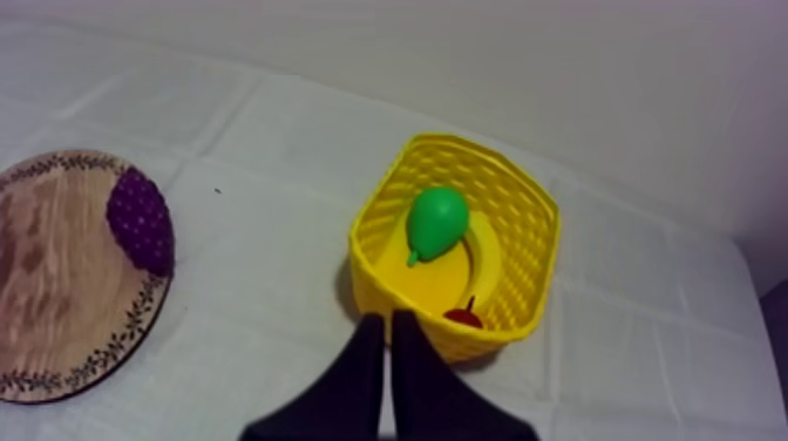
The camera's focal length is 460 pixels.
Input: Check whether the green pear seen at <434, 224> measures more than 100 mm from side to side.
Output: No
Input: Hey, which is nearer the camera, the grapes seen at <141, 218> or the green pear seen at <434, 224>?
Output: Pretty sure it's the grapes.
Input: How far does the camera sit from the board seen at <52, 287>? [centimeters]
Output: Roughly 34.5 cm from the viewpoint.
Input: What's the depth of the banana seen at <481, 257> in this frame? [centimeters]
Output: Its depth is about 48.1 cm.
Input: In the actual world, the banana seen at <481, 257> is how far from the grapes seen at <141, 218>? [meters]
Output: About 0.343 m apart.
